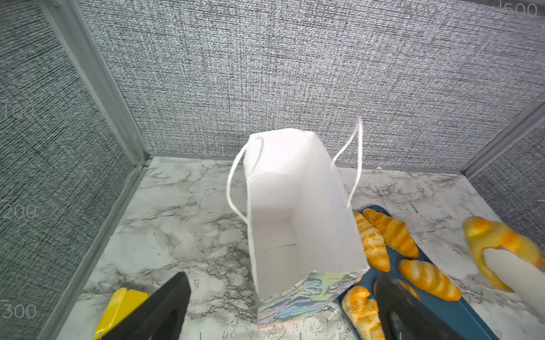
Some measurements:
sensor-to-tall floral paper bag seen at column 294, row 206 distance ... 45 centimetres
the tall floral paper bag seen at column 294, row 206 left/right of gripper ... right
